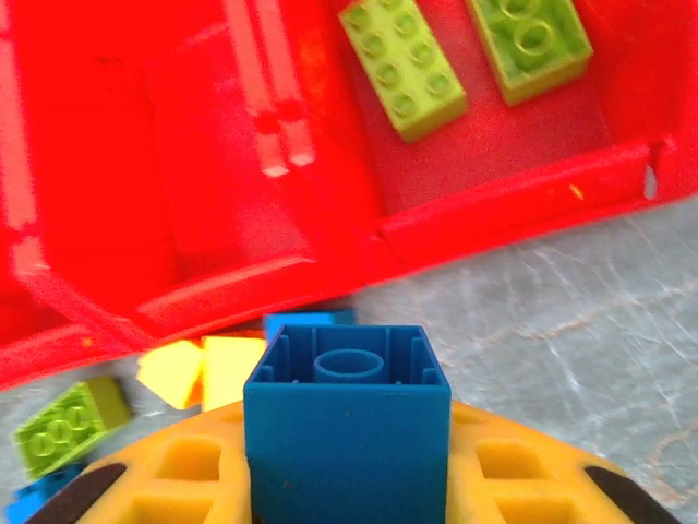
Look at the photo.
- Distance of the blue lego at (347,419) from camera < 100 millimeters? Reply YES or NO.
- YES
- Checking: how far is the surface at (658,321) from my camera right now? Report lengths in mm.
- 166 millimeters
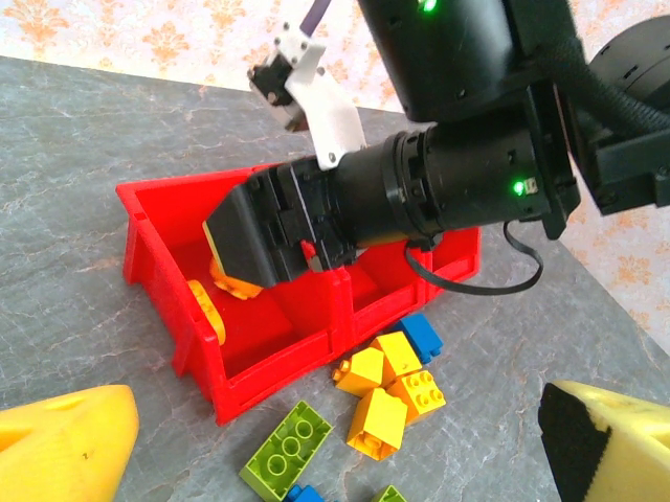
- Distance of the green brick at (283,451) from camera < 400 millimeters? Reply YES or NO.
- YES
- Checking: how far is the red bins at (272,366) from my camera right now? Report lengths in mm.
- 293 millimeters
